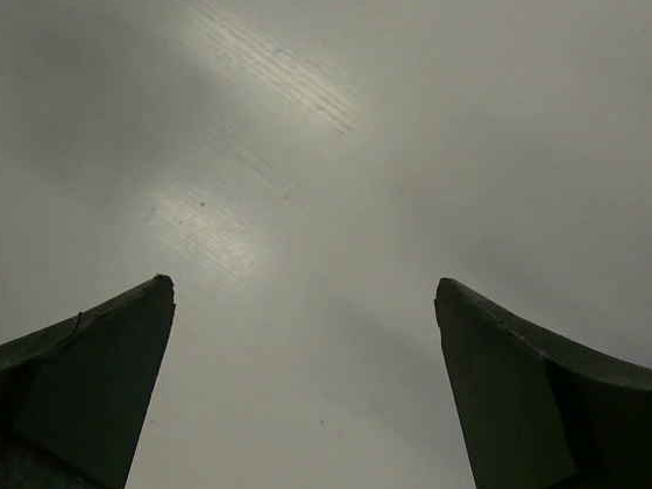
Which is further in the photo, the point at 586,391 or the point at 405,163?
the point at 405,163

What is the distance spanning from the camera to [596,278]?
1.001 feet

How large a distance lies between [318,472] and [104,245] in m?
0.240

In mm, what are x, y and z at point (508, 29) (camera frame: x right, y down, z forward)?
(119, -140, 293)

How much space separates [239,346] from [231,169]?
132mm

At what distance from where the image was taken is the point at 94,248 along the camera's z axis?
0.353 meters

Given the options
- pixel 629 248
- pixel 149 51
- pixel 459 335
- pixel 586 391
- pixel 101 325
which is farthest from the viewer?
pixel 149 51

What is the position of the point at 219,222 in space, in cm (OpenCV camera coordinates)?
(-7.9, -1.6, 33.7)

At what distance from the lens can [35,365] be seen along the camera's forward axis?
8.0 centimetres

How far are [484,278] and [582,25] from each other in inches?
6.88

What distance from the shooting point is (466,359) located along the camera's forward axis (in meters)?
0.120

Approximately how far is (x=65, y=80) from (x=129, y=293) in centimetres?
29.1

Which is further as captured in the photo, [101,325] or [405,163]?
[405,163]

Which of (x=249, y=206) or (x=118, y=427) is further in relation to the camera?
(x=249, y=206)

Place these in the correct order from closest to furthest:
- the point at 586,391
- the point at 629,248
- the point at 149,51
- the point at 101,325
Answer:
the point at 586,391 < the point at 101,325 < the point at 629,248 < the point at 149,51

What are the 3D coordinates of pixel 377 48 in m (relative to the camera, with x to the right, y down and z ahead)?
(0.035, -0.133, 0.306)

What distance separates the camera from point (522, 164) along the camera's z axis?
0.303 metres

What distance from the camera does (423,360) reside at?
328 mm

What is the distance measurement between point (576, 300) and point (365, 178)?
16.5 cm

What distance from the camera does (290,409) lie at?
0.347 meters

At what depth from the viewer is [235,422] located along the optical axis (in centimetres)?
35.5

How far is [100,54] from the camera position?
0.333 m

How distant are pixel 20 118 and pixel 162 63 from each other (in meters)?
0.126
